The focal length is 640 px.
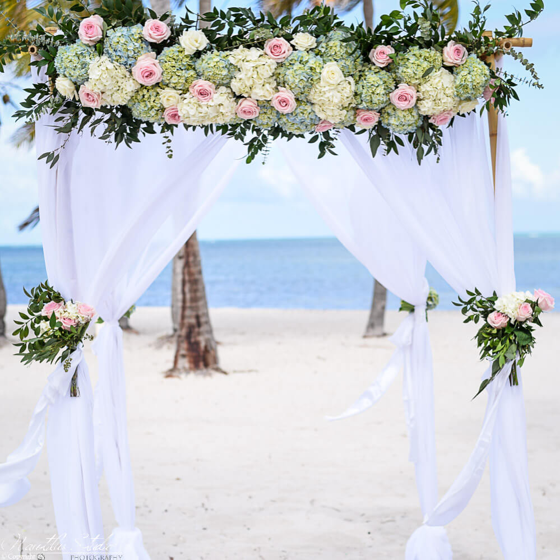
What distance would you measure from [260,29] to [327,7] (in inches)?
10.6

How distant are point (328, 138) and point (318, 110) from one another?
0.67 ft

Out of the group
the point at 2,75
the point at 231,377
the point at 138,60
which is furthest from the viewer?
the point at 2,75

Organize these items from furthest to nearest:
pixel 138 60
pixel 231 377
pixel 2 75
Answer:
pixel 2 75, pixel 231 377, pixel 138 60

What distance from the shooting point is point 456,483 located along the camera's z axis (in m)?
2.69

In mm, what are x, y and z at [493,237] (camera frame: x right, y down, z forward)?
(917, -181, 2740)

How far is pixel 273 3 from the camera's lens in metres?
8.84

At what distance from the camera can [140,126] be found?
2662 millimetres

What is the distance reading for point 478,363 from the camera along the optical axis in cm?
757

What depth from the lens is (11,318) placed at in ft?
39.5

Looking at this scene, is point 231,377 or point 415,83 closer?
point 415,83

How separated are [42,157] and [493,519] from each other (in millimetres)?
2437

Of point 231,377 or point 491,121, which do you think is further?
point 231,377

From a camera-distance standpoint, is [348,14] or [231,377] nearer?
[231,377]

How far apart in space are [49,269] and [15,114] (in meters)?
0.66

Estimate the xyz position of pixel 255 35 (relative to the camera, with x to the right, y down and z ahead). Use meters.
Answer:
(-0.10, -0.95, 2.46)

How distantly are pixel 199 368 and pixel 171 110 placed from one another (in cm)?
485

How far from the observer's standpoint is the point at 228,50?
248cm

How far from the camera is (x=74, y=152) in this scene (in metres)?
2.74

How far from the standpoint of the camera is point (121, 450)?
2.83 metres

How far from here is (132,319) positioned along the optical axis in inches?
490

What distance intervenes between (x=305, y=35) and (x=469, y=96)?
2.23ft

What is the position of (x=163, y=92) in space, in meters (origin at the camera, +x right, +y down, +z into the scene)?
(-0.45, -0.72, 2.46)
